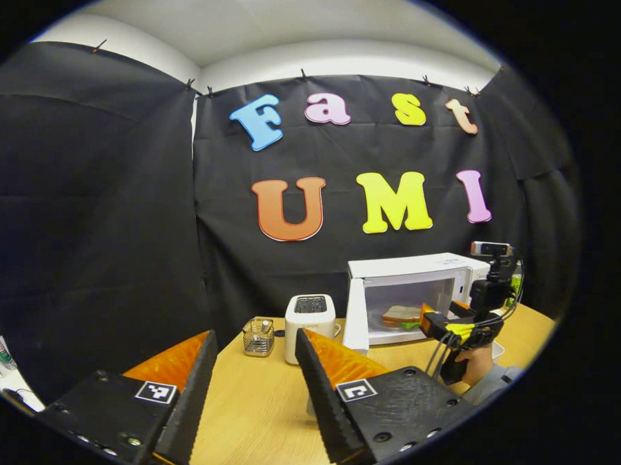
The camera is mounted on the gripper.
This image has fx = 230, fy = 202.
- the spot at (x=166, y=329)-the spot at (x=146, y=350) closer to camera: spot at (x=146, y=350)
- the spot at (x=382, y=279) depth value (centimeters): 49
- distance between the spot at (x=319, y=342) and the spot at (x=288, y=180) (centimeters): 88
